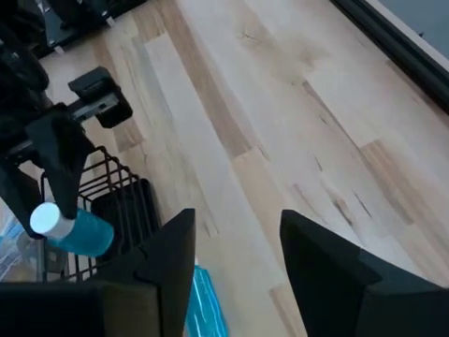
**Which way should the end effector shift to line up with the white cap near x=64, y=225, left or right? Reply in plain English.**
Should be left.

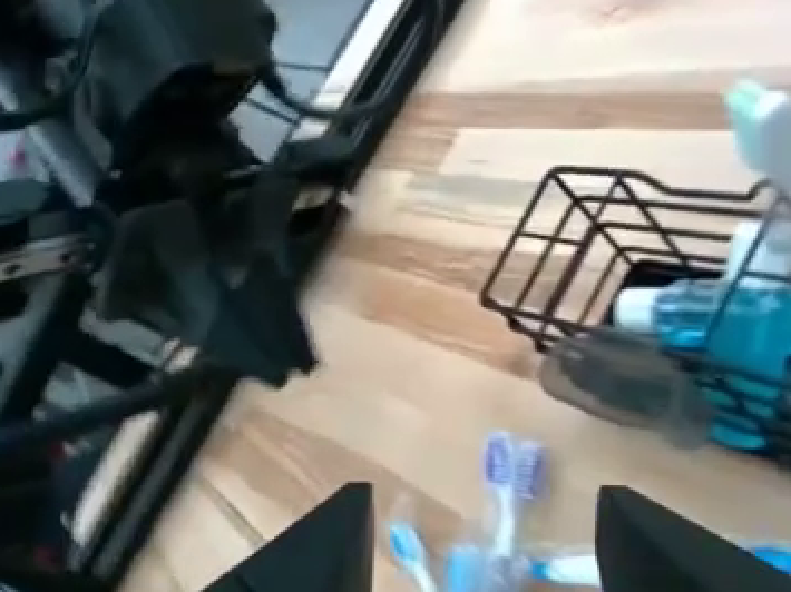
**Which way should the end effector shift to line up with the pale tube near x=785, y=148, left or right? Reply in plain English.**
Should be right.

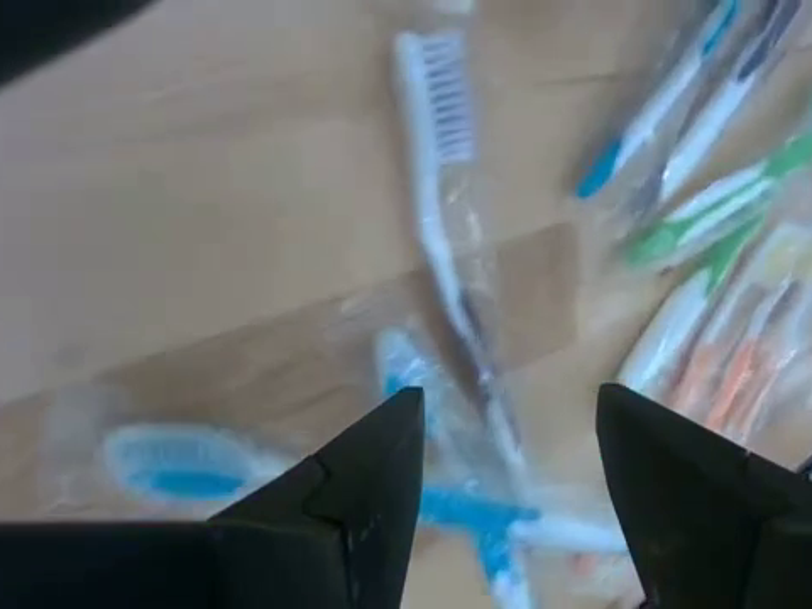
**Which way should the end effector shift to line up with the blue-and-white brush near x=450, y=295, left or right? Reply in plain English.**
Should be left.

